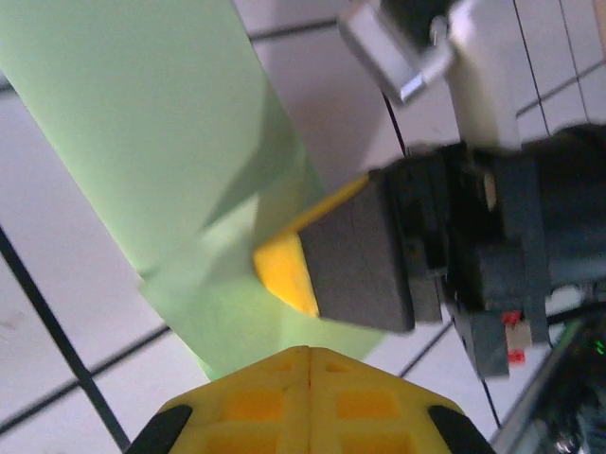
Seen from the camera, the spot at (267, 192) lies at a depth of eighteen centimetres.
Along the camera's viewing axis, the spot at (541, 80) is thirty-four centimetres out.
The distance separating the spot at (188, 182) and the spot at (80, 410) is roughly nine centimetres.
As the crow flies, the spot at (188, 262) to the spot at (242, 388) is nine centimetres.
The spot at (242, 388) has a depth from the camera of seven centimetres.
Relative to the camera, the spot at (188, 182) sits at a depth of sixteen centimetres.
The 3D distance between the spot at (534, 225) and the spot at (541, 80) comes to thirty-two centimetres.
